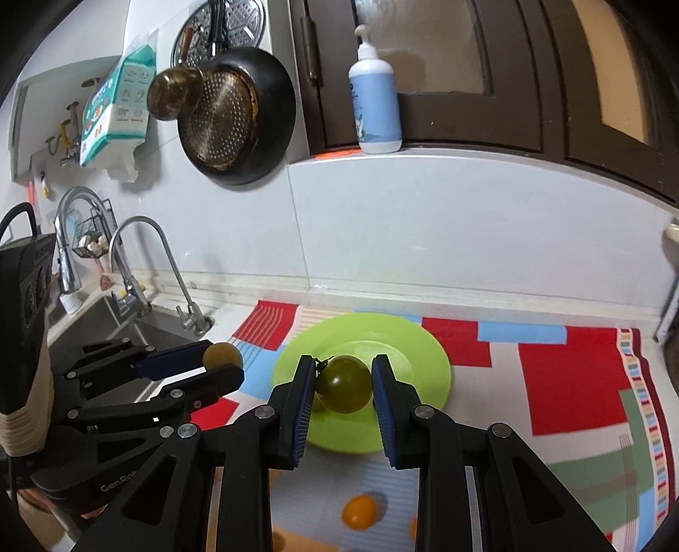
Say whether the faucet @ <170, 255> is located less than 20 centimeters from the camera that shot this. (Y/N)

N

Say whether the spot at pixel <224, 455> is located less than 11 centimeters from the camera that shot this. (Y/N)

Y

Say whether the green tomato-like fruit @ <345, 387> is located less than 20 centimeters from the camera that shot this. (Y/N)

Y

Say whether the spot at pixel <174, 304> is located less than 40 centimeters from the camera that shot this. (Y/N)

N

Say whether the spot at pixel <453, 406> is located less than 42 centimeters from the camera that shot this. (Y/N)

Y

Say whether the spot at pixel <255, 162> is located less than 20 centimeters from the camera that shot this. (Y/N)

N

